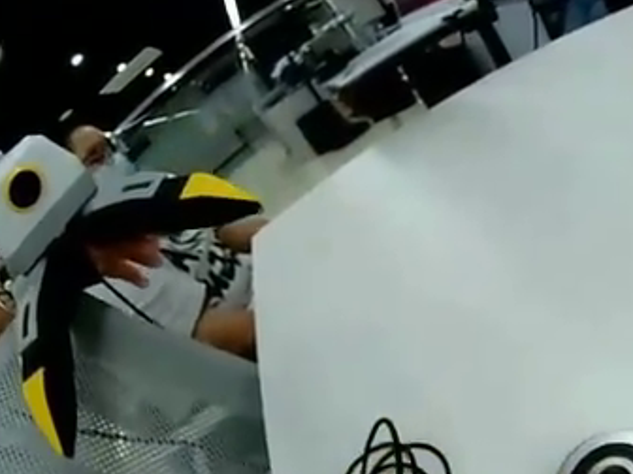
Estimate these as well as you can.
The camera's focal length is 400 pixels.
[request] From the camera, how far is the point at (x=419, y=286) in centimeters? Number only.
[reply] 25.2
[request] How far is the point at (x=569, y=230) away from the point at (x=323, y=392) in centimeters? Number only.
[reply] 18.0
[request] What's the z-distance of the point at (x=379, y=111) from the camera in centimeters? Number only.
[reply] 325.9
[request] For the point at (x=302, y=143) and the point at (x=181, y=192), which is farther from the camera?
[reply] point at (x=302, y=143)
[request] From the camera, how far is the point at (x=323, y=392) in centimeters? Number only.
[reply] 23.1
